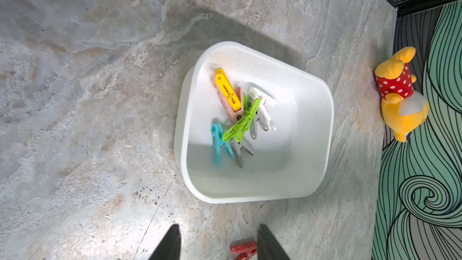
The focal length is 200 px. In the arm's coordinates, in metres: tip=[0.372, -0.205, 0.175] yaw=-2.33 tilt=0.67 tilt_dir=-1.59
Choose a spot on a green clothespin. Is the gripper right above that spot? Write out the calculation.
Green clothespin: at (239, 128)
Where the gripper would land: (149, 160)
Gap right in the image ~ 0.114 m
Gap up in the image ~ 0.032 m
Image right, in the arm's axes = (cos(yaw), sin(yaw)) = (cos(-2.33), sin(-2.33)) = (-0.688, -0.725)
Image up, in the arm's axes = (-sin(yaw), cos(yaw)) = (0.725, -0.688)
Move = gap right * image right + gap up * image up = 0.114 * (-0.688, -0.725) + 0.032 * (0.725, -0.688) = (-0.055, -0.105) m
Goal = tip + move = (0.372, -0.205) + (-0.055, -0.105) = (0.317, -0.310) m
Distance to move = sqrt((-0.055)**2 + (-0.105)**2) = 0.119 m
Lined up (within 0.02 m)? 0.119 >= 0.02, so no
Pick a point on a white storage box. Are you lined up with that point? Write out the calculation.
White storage box: at (284, 170)
Where the gripper would land: (149, 160)
Gap right in the image ~ 0.231 m
Gap up in the image ~ -0.044 m
Image right, in the arm's axes = (cos(yaw), sin(yaw)) = (cos(-2.33), sin(-2.33)) = (-0.688, -0.725)
Image up, in the arm's axes = (-sin(yaw), cos(yaw)) = (0.725, -0.688)
Move = gap right * image right + gap up * image up = 0.231 * (-0.688, -0.725) + (-0.044) * (0.725, -0.688) = (-0.191, -0.137) m
Goal = tip + move = (0.372, -0.205) + (-0.191, -0.137) = (0.181, -0.342) m
Distance to move = sqrt((-0.191)**2 + (-0.137)**2) = 0.235 m
Lined up (within 0.02 m)? 0.235 >= 0.02, so no
